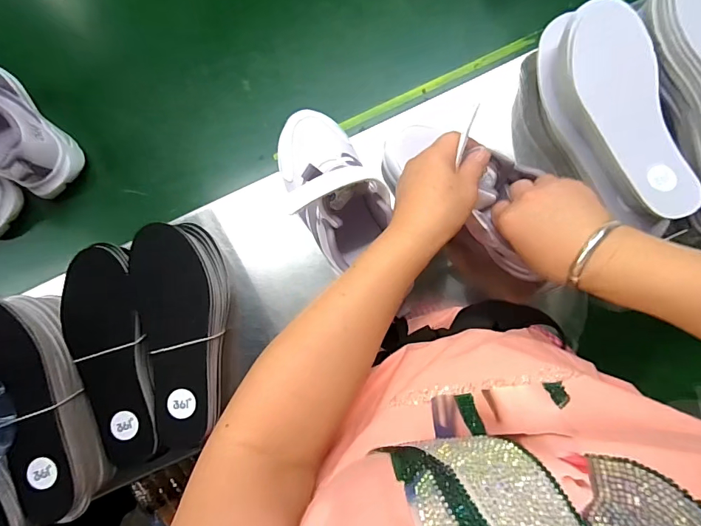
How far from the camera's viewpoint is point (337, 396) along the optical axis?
0.907ft

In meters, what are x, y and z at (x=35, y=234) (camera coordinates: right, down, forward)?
(-0.380, -0.034, 0.496)

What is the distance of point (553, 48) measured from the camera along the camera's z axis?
15.80 inches

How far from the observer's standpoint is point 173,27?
466 mm

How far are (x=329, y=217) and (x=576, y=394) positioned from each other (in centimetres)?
21.4

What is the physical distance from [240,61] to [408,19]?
195 mm

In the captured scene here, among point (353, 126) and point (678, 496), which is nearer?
point (678, 496)

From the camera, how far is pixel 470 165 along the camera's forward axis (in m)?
0.34

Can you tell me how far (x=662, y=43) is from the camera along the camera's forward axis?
0.37 m

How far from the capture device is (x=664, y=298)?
0.27m

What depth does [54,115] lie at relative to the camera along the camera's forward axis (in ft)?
1.59

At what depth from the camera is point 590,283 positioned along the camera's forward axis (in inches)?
11.65

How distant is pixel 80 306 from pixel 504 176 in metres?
0.42

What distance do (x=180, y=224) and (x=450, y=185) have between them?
0.27m

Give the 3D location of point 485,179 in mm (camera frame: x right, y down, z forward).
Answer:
(115, -71, 364)

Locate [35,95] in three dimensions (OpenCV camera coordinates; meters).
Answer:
(-0.366, -0.195, 0.478)

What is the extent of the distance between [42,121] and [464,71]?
46.4cm

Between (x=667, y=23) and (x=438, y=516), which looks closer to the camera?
(x=438, y=516)

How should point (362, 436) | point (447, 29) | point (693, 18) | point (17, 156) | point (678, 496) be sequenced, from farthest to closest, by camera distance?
point (447, 29)
point (17, 156)
point (693, 18)
point (362, 436)
point (678, 496)

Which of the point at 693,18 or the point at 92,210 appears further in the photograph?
the point at 92,210

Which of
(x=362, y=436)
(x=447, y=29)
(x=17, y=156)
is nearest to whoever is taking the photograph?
(x=362, y=436)

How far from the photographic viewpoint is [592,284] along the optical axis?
0.970 feet

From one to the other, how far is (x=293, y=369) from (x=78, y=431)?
0.874 ft
